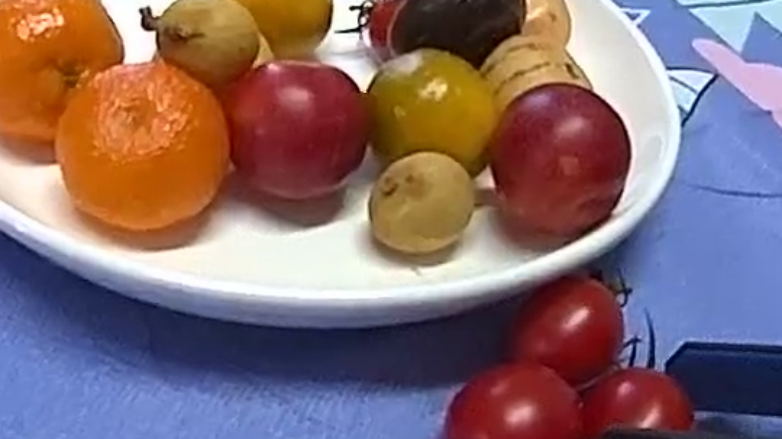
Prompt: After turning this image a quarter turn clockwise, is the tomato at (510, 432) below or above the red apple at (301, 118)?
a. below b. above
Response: a

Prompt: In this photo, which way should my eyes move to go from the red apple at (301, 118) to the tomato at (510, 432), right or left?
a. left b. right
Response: b

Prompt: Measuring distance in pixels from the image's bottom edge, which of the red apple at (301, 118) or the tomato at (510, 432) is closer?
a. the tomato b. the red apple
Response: a

